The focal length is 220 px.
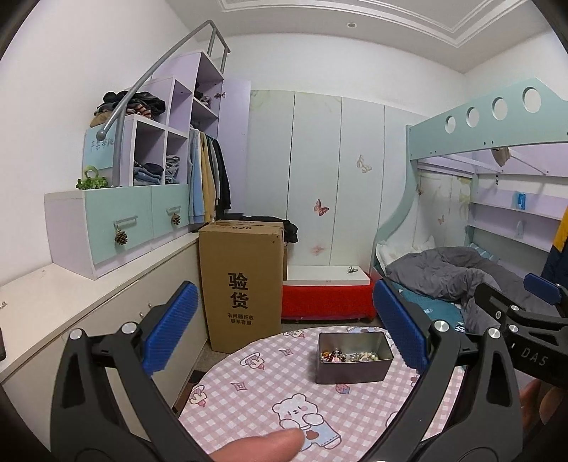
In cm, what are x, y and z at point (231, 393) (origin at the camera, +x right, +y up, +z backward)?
(-9.8, -31.6, -29.8)

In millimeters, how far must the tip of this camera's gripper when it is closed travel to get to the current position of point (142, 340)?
89

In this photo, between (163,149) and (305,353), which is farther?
(163,149)

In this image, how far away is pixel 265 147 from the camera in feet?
5.527

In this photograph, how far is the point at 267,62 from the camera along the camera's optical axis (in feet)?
5.148

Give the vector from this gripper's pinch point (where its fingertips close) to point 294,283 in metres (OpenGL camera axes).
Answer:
(0.063, -0.429, -1.408)

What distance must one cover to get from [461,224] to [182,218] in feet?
7.975

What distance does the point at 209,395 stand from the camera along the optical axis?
282mm

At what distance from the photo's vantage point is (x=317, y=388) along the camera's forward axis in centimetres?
32.0

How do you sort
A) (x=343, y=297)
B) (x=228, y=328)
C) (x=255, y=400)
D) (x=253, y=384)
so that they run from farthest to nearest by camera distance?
(x=343, y=297) → (x=228, y=328) → (x=253, y=384) → (x=255, y=400)

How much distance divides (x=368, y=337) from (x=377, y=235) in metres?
1.481

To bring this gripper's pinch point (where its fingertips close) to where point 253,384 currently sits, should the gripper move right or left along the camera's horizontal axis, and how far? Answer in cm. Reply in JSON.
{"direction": "left", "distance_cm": 6.1}

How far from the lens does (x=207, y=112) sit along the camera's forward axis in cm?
140.6

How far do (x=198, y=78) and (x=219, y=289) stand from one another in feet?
5.129

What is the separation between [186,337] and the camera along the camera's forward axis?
0.931 metres

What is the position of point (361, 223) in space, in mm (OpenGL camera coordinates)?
(632, -36, -1761)

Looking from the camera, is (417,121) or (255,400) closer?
(255,400)

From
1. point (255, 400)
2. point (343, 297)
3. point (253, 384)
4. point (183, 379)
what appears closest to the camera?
point (255, 400)

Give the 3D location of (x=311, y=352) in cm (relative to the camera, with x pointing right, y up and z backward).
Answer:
(5.9, -30.0, -43.0)

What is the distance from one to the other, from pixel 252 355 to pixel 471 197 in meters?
2.374

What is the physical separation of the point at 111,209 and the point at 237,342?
3.373ft

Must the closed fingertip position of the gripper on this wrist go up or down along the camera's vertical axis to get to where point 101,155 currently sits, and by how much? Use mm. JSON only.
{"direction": "up", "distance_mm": 302}

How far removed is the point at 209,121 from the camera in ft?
5.121

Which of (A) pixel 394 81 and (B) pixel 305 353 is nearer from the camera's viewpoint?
(B) pixel 305 353

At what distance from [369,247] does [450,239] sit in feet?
3.033

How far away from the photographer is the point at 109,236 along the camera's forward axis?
572 millimetres

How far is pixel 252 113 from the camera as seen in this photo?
1640mm
